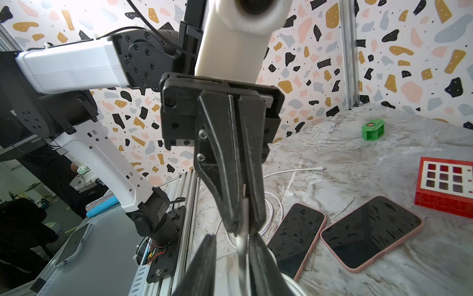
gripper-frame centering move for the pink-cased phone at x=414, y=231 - Right by 288 millimetres, down by 143 millimetres
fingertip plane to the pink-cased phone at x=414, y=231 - 119 millimetres
